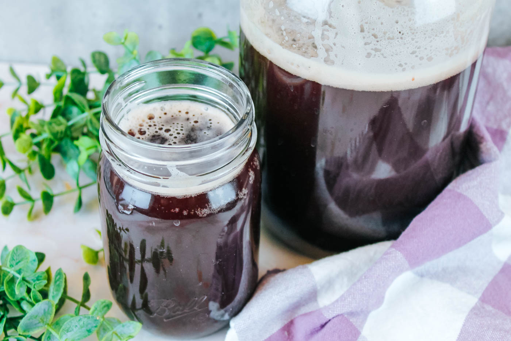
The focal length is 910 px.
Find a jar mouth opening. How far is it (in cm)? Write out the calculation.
Location: (183, 66)
Opposite edges: (103, 99), (251, 101)
Apparent size = √((251 - 103)² + (101 - 99)²) = 148 px
Physical size ≈ 7.1 cm
Distance = focal length × physical size / apparent size = 910 × 7.1 / 148 = 43.7 cm
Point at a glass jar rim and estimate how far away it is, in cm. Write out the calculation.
Location: (177, 156)
Opposite edges: (101, 129), (253, 121)
Apparent size = √((253 - 101)² + (129 - 121)²) = 152 px
Physical size ≈ 7.0 cm
Distance = focal length × physical size / apparent size = 910 × 7.0 / 152 = 41.9 cm
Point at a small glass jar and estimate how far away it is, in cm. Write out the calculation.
Location: (179, 204)
Opposite edges: (177, 59), (183, 335)
Apparent size = √((183 - 177)² + (335 - 59)²) = 276 px
Physical size ≈ 13.3 cm
Distance = focal length × physical size / apparent size = 910 × 13.3 / 276 = 43.9 cm
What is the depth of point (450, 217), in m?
0.489
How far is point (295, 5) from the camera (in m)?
0.423
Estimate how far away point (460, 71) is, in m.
0.446
